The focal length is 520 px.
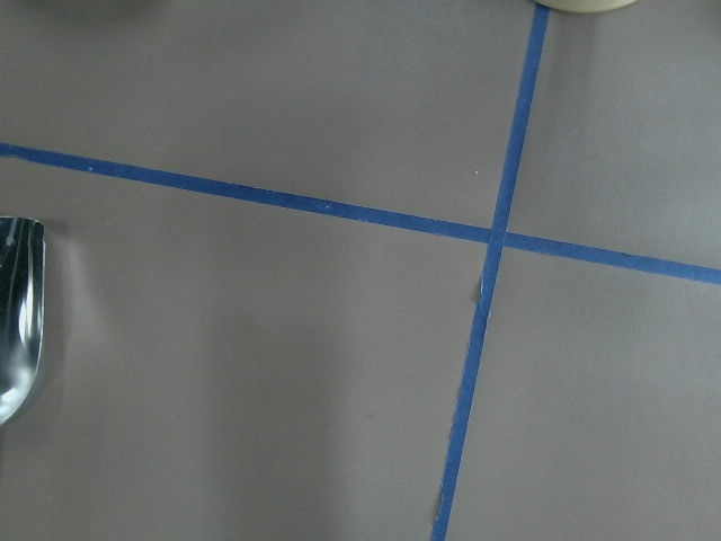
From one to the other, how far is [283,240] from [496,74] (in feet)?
0.60

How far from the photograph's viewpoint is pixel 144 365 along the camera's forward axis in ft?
1.22

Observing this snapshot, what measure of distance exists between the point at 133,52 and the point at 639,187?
1.180 ft

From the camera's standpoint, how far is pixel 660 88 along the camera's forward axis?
0.35 meters

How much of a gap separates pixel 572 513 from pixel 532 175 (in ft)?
0.78

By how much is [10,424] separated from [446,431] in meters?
0.32

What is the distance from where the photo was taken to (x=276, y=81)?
1.178 ft

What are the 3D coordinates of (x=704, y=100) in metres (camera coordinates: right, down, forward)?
(0.230, -0.113, 0.348)

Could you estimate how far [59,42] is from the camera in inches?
14.33

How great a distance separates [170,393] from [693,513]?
37.6 cm

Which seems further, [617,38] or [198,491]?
[198,491]

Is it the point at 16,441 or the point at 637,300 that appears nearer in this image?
the point at 637,300

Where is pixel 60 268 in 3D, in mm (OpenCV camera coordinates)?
(-215, 0, 371)

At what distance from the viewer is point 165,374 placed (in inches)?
14.61

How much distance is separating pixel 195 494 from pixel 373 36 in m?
0.34

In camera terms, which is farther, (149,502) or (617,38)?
(149,502)

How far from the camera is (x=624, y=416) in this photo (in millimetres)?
359

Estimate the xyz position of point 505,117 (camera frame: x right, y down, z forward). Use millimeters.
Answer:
(97, -102, 353)

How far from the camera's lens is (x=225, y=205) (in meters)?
0.36

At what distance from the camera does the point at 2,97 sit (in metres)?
0.37

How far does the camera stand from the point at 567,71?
1.151 ft
